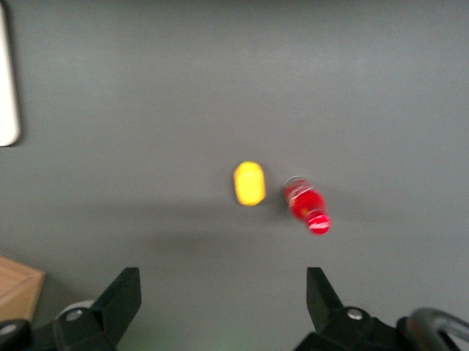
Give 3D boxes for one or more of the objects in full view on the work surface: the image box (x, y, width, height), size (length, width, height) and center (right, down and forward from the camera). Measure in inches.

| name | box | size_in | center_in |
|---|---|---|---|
| red bottle | [284, 177, 47, 58] | [1.7, 1.6, 7.3] | [4.1, 1.3, 17.3] |
| yellow block | [233, 161, 33, 45] | [3.0, 2.1, 1.8] | [1.1, 0.5, 20.0] |

